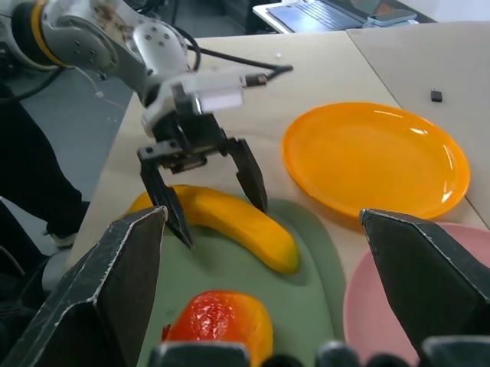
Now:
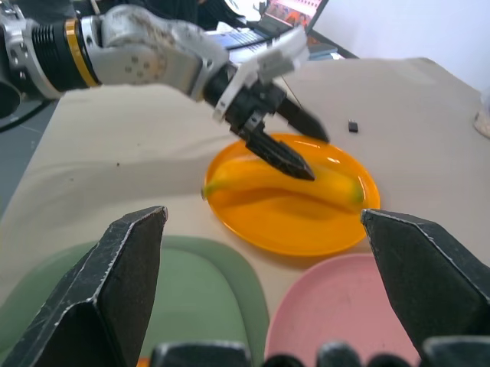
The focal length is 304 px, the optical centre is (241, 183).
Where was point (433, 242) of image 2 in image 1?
on the gripper
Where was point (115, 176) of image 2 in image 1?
hidden
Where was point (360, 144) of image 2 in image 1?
[446, 114]
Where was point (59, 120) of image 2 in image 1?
hidden
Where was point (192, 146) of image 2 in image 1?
[266, 114]
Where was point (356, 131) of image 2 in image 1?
[440, 100]
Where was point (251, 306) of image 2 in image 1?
[330, 265]
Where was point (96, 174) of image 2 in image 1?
hidden
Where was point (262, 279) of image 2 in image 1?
[341, 241]
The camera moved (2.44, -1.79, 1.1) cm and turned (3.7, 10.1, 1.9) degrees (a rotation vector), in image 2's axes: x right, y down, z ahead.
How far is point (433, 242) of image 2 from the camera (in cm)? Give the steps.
In image 1: it moves with the camera, so can't triangulate
Depth by eye ≈ 7.0 cm
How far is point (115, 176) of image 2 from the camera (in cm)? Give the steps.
In image 1: hidden, so can't triangulate
Depth by eye ≈ 36.5 cm
